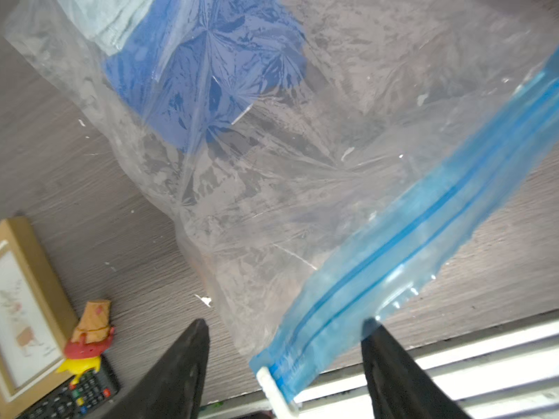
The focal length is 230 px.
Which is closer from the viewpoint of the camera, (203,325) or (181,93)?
(203,325)

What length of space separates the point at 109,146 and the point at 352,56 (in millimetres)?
276

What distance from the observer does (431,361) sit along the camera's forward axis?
0.21 m

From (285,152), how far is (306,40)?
3.89 inches

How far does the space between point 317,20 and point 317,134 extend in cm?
9.9

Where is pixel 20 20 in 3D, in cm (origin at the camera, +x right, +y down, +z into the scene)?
(-31.9, -21.8, 28.3)

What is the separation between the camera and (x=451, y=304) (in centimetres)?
20.7

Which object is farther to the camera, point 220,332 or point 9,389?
point 9,389

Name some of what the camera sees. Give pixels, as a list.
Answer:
- blue zip strip (428, 225)

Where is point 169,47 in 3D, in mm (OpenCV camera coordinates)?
(-111, -153, 232)

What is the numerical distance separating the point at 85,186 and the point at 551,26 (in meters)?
0.47

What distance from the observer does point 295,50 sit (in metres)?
0.22

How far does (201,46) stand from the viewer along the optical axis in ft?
0.74

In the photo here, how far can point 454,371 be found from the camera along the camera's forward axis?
0.21m

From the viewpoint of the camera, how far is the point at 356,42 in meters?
0.21

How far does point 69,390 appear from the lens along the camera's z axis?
0.931ft

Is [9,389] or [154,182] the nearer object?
[154,182]

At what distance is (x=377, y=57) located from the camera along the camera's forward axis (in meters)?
0.21
